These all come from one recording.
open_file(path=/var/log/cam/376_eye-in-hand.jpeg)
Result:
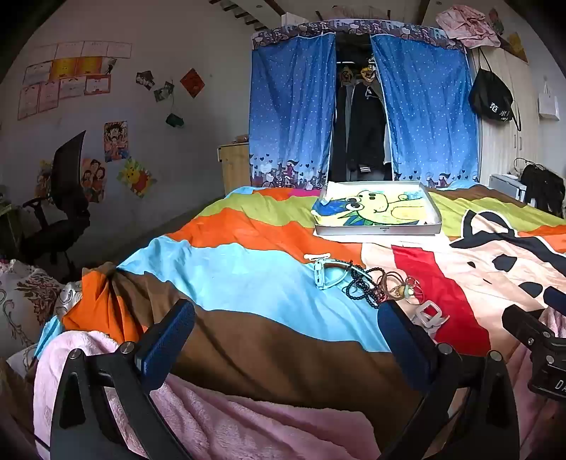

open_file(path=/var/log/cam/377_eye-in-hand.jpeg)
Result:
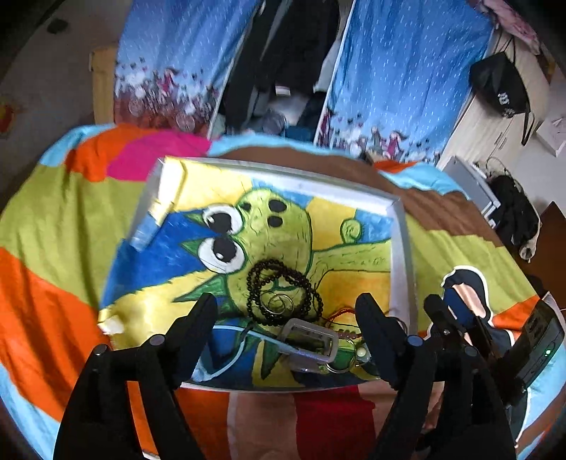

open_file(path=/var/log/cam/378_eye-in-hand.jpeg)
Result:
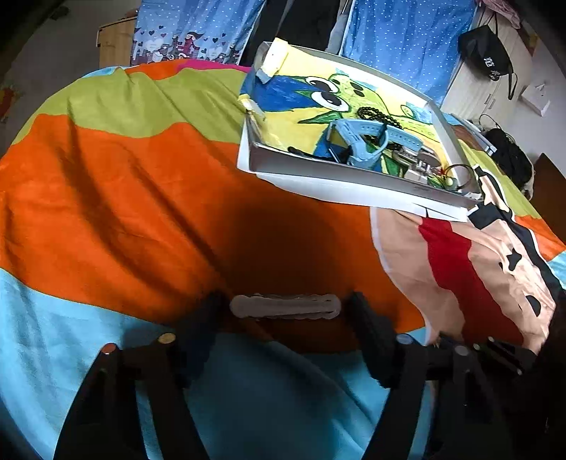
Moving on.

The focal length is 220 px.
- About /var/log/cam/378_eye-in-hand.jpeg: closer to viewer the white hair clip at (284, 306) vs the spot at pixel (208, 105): the white hair clip at (284, 306)
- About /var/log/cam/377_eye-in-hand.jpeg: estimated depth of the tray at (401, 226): 11.4 in
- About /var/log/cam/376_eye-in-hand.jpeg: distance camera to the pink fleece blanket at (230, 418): 4.8 in
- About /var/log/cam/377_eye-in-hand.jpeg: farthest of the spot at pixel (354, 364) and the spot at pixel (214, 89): the spot at pixel (214, 89)
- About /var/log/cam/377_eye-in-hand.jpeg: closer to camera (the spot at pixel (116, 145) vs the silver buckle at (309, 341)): the silver buckle at (309, 341)
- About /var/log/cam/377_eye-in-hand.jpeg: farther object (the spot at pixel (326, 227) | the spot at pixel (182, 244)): the spot at pixel (326, 227)
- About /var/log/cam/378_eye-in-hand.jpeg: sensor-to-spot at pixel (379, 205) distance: 8.3 in
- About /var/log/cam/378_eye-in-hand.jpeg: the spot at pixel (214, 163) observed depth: 6.2 in
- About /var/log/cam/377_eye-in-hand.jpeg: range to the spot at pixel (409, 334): 9.1 in
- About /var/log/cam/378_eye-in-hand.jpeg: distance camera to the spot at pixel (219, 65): 11.7 in
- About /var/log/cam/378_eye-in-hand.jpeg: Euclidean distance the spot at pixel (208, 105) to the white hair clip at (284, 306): 9.9 in
